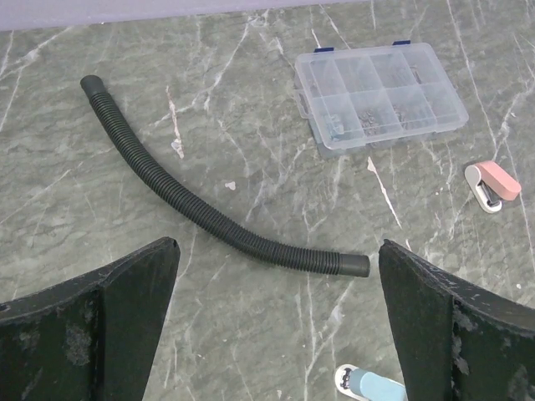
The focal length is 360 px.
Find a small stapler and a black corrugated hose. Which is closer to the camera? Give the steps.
Small stapler: at (495, 187), depth ~ 44.4 cm
Black corrugated hose: at (303, 259), depth ~ 37.2 cm
Comparison: 37.2 < 44.4
Closer: black corrugated hose
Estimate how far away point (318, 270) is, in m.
0.375
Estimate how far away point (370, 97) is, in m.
0.448
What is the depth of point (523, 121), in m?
0.540
